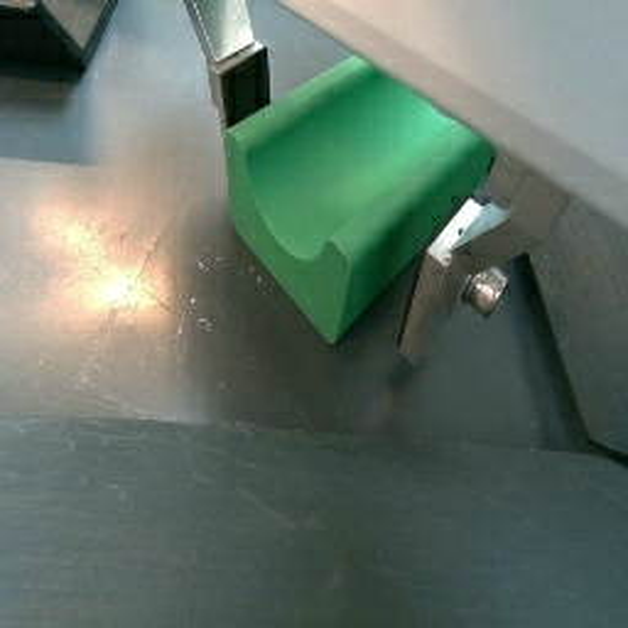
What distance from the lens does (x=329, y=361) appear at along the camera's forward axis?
13.4 centimetres

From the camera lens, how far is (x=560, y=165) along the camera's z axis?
62 mm

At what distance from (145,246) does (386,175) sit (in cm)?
9.8

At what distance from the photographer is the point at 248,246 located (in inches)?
5.77

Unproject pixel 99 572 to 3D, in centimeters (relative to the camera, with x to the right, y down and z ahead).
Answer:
(-3.4, 3.2, 6.3)

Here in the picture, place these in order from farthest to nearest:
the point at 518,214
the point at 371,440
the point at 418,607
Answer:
the point at 371,440, the point at 518,214, the point at 418,607

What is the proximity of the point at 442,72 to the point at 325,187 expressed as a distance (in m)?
0.084

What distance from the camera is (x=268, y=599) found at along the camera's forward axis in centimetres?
6.1

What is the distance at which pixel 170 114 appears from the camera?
184mm

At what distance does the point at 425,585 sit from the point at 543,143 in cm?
6.0

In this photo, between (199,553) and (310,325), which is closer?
(199,553)

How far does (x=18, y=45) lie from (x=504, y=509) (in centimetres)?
23.6

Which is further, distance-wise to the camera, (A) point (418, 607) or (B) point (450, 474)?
(B) point (450, 474)

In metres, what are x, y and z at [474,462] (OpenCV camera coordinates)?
(0.046, 0.031, 0.105)

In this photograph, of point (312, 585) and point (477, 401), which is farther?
point (477, 401)

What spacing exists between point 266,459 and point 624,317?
0.120 meters

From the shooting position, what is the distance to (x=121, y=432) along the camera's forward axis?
3.93 inches

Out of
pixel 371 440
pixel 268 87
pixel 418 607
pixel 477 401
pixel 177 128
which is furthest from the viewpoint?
pixel 177 128

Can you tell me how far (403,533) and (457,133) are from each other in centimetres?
11.9

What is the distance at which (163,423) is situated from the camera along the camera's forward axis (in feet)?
0.348

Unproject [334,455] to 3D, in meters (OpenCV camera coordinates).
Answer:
(0.007, 0.028, 0.102)

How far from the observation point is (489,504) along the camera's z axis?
8.9 centimetres

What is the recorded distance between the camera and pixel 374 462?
10.1cm
